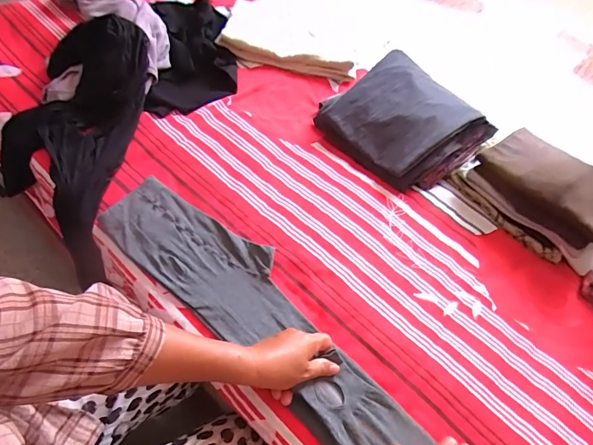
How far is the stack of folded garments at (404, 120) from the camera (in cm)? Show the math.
Endpoints: (353, 84), (459, 166)
Real size: about 25.6 cm
Size in pixels = sqrt((459 - 353)^2 + (166 - 84)^2) = 134 px
Focal length: about 380 px
Depth = focal length * real size / size in pixels = 380 * 25.6 / 134 = 72.6 cm
